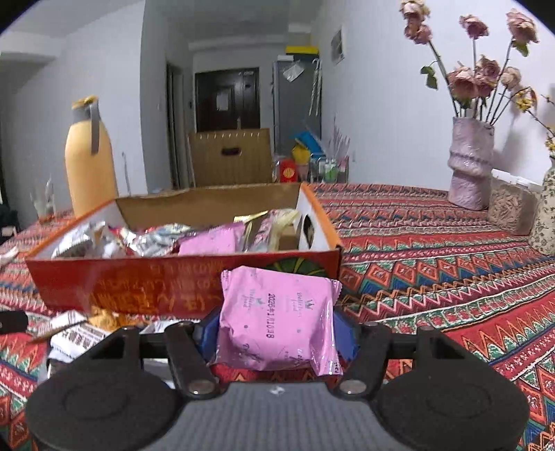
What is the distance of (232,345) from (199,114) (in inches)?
198.72

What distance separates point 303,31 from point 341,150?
2329 millimetres

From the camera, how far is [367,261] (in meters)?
0.309

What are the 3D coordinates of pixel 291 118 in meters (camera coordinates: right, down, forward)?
(0.154, -1.542, 2.756)

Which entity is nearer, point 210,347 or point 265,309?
point 210,347

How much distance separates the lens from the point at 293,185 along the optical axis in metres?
0.386

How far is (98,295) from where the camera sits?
7.69 inches

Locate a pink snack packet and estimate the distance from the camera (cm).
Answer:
[277, 322], 12.7 cm

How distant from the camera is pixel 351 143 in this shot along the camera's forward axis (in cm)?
185.6

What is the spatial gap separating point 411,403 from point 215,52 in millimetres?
5219

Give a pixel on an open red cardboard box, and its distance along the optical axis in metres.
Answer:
(156, 284), 0.190 metres

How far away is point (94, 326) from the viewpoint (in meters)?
0.152

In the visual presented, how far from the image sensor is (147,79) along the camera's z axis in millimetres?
2173

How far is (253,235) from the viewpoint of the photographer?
259 millimetres

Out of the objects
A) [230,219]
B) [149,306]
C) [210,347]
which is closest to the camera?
[210,347]

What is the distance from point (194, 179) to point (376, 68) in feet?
4.089

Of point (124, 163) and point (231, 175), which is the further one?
point (124, 163)

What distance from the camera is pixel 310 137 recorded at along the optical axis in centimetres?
250.4

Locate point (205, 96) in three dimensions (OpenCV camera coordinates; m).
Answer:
(-1.347, -2.850, 4.048)
